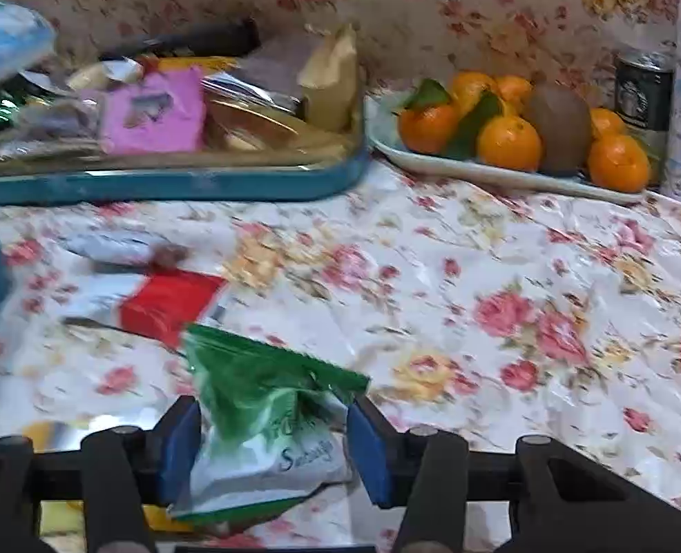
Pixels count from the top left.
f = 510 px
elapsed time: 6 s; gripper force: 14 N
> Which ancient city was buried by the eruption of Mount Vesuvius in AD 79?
The Roman city of Pompeii was buried by the eruption, along with nearby Herculaneum.
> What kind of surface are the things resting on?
They are on a table covered with a white cloth patterned with flowers.
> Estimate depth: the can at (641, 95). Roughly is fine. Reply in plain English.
Roughly 312mm.
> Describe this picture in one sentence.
A robot gripper holds a green and white snack packet over a floral tablecloth, with a tray of assorted packets and a dish of fruit in the background.
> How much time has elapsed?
6 s
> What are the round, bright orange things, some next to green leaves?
Oranges or tangerines
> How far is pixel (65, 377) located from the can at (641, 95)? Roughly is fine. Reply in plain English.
Straight line: 399mm.
